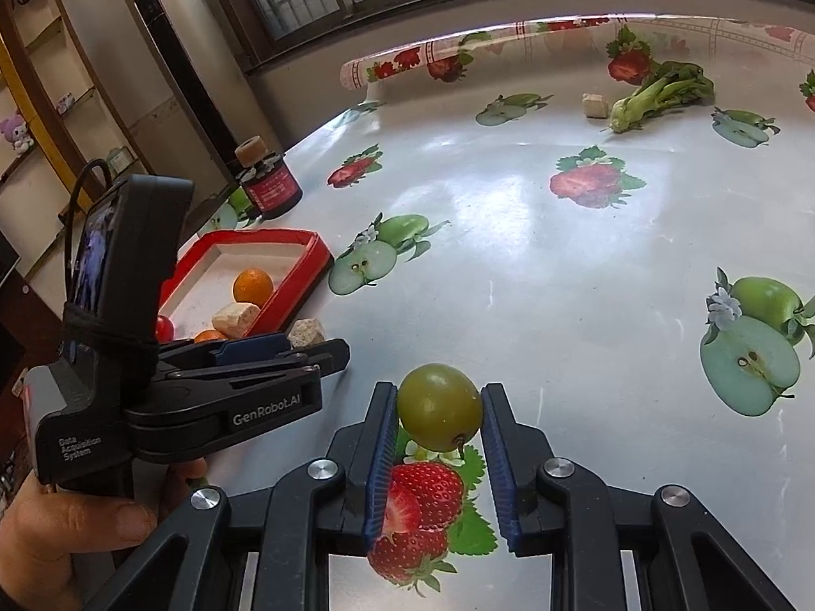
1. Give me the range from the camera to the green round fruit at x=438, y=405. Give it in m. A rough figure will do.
0.10
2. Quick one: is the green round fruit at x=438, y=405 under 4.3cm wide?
yes
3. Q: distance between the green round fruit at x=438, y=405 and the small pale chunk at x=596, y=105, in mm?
358
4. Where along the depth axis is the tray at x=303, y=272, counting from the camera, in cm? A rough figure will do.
28
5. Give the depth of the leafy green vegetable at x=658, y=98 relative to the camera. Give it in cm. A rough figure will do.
31
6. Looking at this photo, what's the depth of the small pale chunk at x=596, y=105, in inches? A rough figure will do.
13
